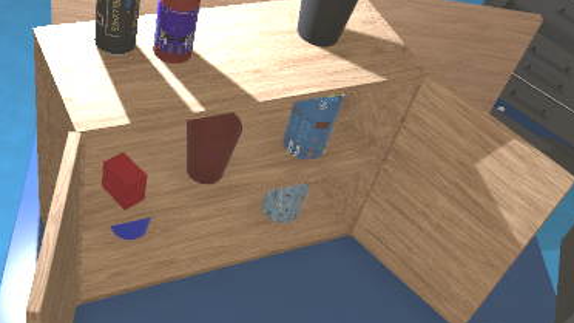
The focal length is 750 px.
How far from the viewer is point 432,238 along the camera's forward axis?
46.90 inches

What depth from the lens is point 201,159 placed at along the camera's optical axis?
3.397 feet

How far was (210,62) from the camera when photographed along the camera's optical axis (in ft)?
3.240

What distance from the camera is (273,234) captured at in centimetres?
127.5

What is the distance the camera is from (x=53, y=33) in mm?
958

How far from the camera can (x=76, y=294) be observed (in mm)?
1074

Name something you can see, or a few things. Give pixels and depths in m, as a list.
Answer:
- bottle (178,11): 0.914 m

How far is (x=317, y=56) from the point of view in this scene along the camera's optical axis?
1.048 m

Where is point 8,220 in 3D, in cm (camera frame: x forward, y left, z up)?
(191.2, 73.1, -15.3)

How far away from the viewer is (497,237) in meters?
1.101
